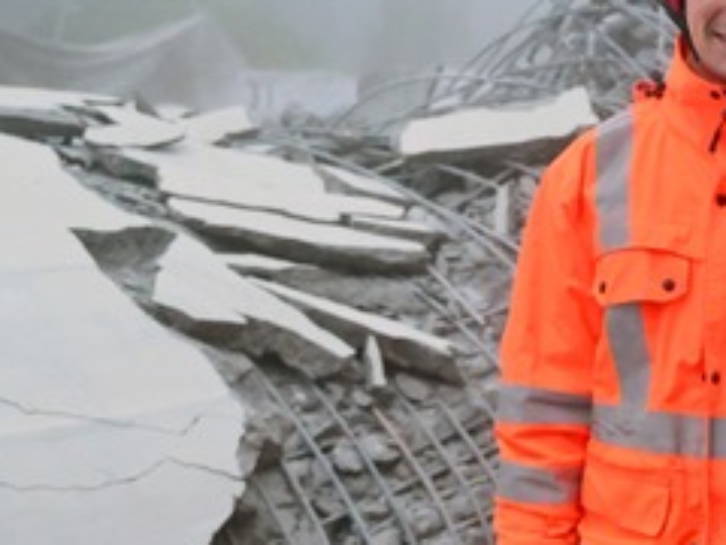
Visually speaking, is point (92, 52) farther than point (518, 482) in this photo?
Yes

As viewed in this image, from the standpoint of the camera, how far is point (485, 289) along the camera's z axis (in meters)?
5.10

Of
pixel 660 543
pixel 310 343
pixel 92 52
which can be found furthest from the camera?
pixel 92 52

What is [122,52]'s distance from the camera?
13609mm

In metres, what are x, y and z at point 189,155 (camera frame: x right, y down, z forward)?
(-0.68, -0.46, 5.46)

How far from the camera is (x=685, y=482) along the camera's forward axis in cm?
196

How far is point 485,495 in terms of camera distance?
4.34m

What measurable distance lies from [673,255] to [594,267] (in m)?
0.15

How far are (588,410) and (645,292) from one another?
0.80 feet

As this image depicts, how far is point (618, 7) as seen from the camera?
22.8 feet

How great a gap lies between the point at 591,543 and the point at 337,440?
2.18 m

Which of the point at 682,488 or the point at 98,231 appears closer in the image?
the point at 682,488

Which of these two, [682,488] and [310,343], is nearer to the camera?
[682,488]

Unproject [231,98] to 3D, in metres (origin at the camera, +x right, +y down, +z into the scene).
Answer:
(-1.35, -1.83, 14.48)

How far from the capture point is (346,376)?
14.5ft

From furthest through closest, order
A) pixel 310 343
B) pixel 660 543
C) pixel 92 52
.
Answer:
1. pixel 92 52
2. pixel 310 343
3. pixel 660 543

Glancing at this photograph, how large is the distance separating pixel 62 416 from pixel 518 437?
1782mm

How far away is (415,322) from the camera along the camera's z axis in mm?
4843

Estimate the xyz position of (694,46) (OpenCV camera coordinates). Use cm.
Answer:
(53, -36, 207)

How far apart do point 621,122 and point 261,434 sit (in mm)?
2021

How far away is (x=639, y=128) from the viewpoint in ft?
7.01

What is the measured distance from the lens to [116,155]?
5.20m

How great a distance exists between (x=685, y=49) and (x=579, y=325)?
0.48m
